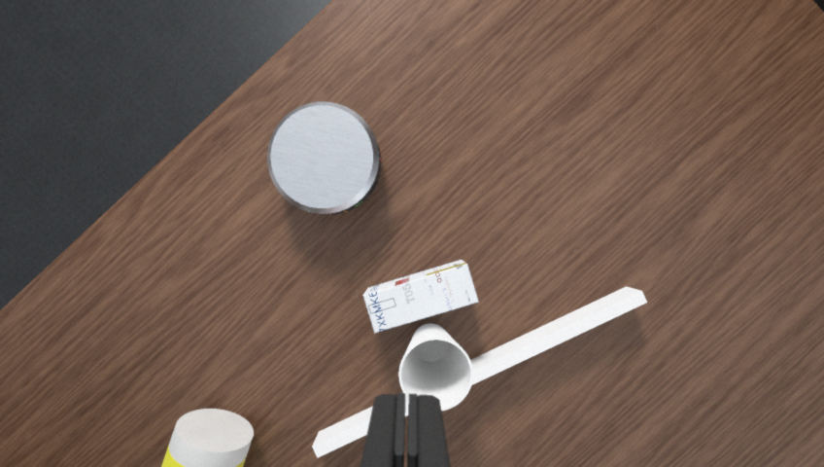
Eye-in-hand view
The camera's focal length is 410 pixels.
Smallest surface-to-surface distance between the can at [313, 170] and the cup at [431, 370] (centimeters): 11
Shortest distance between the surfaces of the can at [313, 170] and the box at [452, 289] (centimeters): 7
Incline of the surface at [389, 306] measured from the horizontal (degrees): 0
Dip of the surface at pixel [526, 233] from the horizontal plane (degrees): 0
